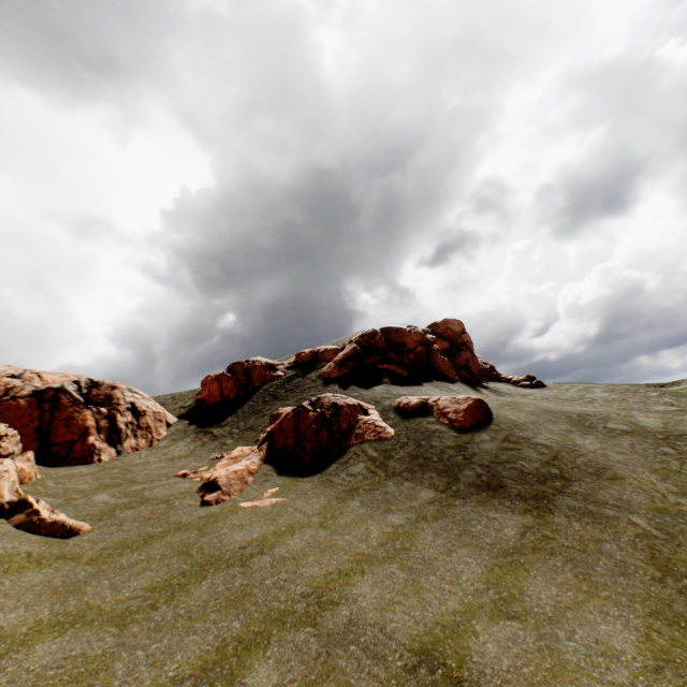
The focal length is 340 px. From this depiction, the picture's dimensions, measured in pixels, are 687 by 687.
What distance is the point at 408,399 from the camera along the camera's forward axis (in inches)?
791

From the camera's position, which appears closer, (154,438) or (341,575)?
(341,575)

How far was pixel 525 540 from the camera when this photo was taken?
405 inches

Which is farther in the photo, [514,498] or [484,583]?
[514,498]

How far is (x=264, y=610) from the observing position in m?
8.11

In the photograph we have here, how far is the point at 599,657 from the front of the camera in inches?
255

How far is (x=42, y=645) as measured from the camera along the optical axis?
273 inches

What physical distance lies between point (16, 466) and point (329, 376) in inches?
695

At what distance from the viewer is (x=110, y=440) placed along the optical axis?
2147cm

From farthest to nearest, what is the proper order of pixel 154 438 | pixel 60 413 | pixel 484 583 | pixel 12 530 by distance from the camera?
pixel 154 438, pixel 60 413, pixel 12 530, pixel 484 583

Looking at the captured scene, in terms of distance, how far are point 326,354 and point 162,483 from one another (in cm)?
1661

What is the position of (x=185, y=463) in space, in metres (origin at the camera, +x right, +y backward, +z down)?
(-9.24, -20.05, 6.99)

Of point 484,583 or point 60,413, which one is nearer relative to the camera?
point 484,583

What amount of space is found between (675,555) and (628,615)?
2955mm

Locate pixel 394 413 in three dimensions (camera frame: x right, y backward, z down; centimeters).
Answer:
(289, -1950, 399)

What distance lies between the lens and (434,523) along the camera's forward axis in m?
11.6

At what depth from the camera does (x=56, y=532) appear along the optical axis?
448 inches

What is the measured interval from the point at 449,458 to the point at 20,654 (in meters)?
13.7

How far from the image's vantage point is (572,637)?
6965 mm

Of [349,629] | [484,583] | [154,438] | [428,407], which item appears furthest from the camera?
[154,438]

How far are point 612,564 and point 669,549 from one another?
1793mm

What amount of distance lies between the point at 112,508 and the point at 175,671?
30.9 feet

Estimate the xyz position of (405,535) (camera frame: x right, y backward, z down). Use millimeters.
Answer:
(1991, -11078, 6180)
